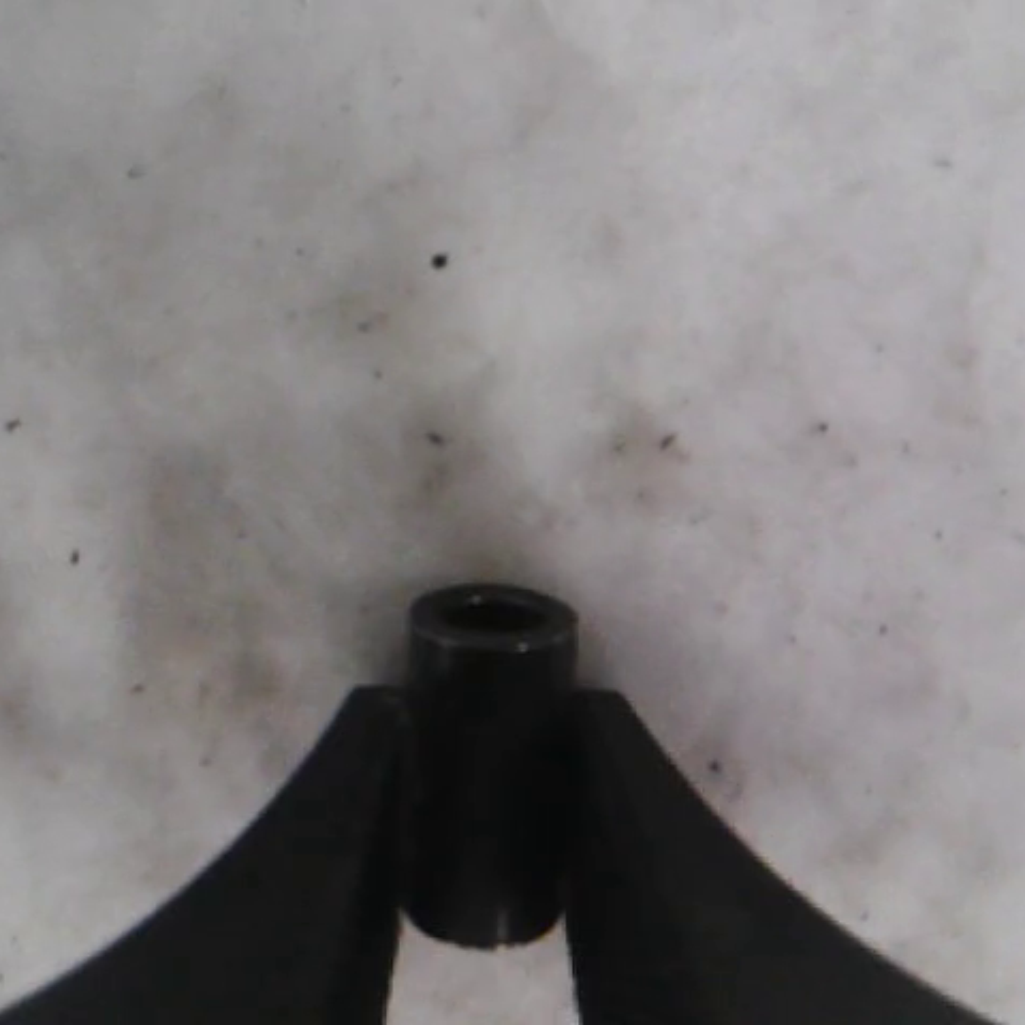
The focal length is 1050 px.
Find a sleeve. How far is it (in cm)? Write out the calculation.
Position in the image: (490, 780)
Edge pixels: (491, 584), (491, 947)
Size in pixels = 947 − 584 = 363 px
True size ≈ 3.7 cm
Depth = focal length × true size ÷ size in pixels = 1050 × 3.7 ÷ 363 = 10.7 cm
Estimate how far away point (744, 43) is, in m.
0.112
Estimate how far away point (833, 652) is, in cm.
12.2
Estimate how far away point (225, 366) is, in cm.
11.9
